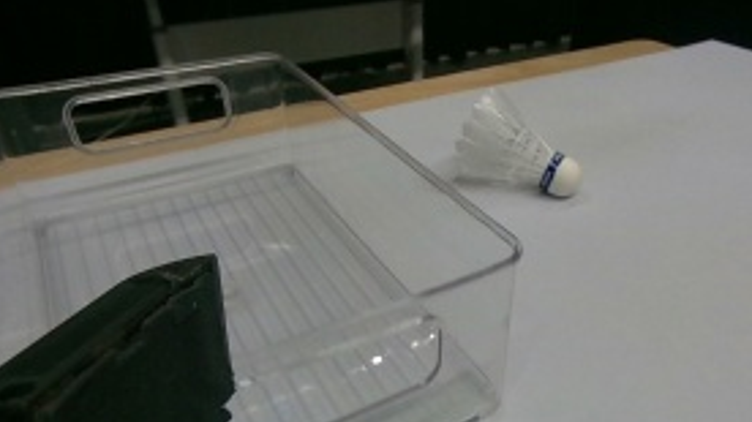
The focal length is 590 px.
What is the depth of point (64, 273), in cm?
30.6
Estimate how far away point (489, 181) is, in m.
0.402
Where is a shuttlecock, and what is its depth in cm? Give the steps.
Position in the image: (513, 156)
Edges: (461, 132), (560, 151)
Size in pixels = sqrt((560 - 461)^2 + (151 - 132)^2) = 101 px
Real size: about 6.7 cm
Distance from the camera = focal length * real size / size in pixels = 590 * 6.7 / 101 = 39.1 cm
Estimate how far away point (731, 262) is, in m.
0.333
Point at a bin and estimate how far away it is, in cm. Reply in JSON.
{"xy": [459, 213], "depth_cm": 22.4}
